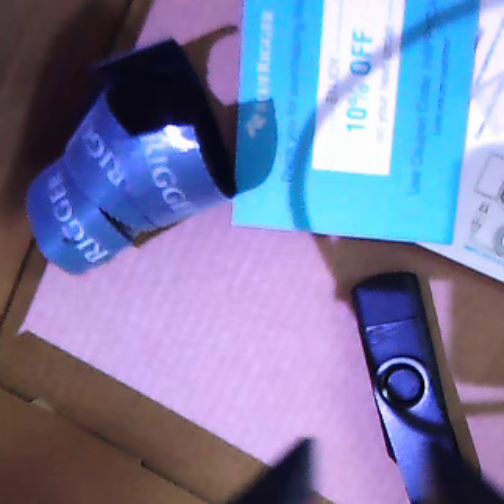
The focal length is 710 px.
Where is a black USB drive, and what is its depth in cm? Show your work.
Location: (390, 314)
Opposite edges: (375, 397), (440, 382)
Size in the image = sqrt((440 - 375)^2 + (397 - 382)^2) = 67 px
True size ≈ 1.8 cm
Distance = focal length * true size / size in the image = 710 * 1.8 / 67 = 19.1 cm
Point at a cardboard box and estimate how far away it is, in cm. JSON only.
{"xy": [61, 498], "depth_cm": 19.0}
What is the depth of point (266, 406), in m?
0.214
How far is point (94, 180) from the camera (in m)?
0.169
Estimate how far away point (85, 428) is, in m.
0.221
